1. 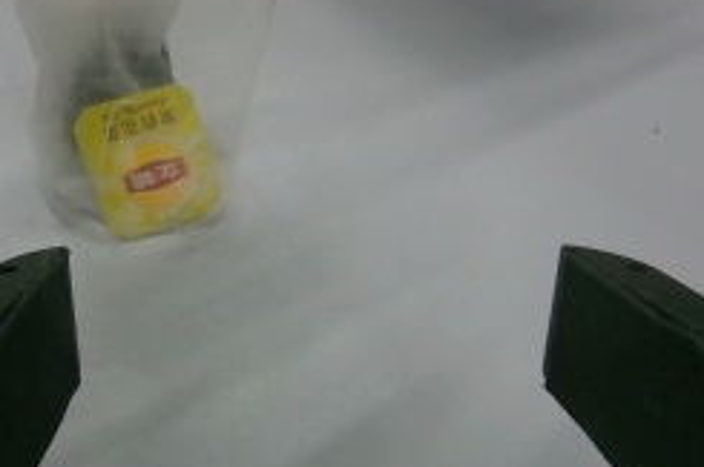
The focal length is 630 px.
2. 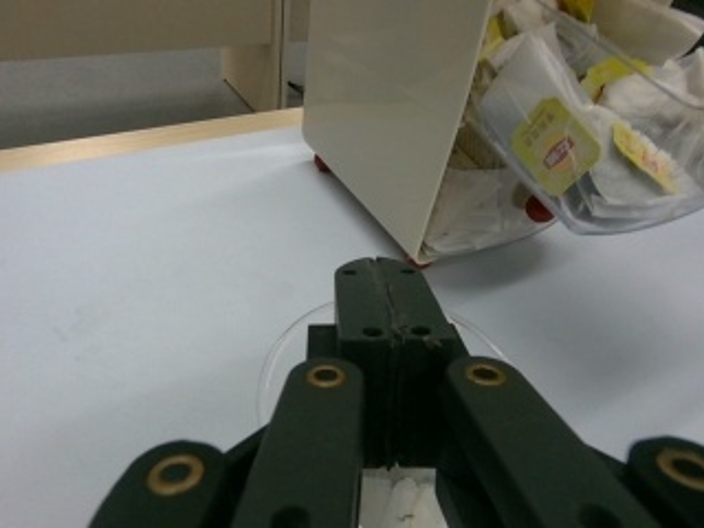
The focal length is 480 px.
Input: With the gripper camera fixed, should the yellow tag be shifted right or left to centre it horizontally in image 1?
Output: right
